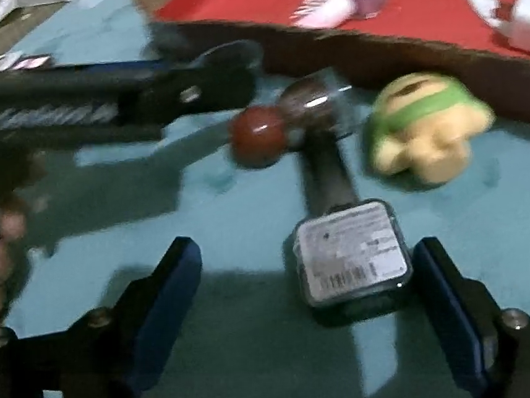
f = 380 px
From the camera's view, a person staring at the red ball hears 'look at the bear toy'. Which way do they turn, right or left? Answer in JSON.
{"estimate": "right"}
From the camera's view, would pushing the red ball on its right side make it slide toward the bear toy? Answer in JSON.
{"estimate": "no"}
